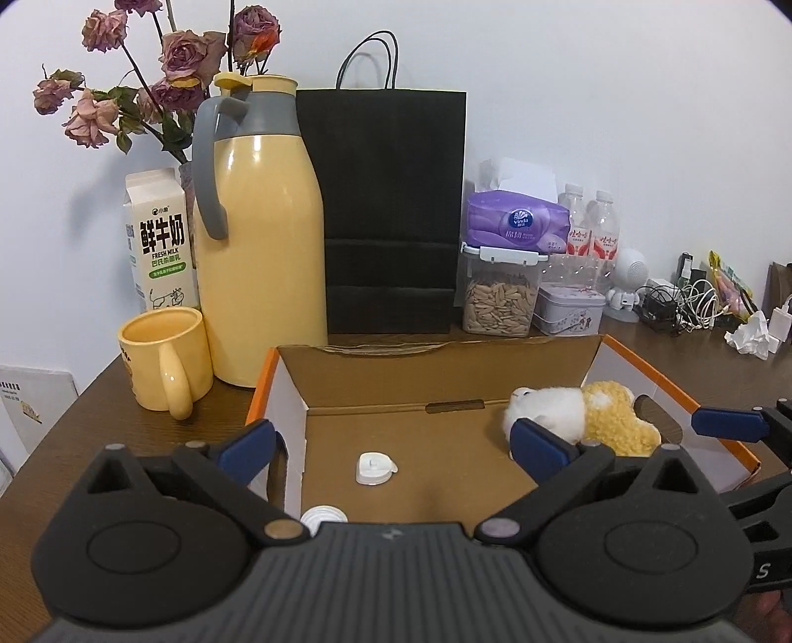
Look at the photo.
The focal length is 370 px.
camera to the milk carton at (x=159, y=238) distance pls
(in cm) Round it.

Around 37 cm.

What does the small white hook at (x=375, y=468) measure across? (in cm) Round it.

Somewhere near 3 cm.

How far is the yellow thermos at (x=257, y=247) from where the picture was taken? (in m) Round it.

0.31 m from the camera.

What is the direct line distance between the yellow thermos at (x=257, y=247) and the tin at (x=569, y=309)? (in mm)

~421 mm

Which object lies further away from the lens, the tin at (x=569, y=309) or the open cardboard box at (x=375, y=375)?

The tin is deeper.

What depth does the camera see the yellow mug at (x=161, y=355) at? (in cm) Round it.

Approximately 28 cm.

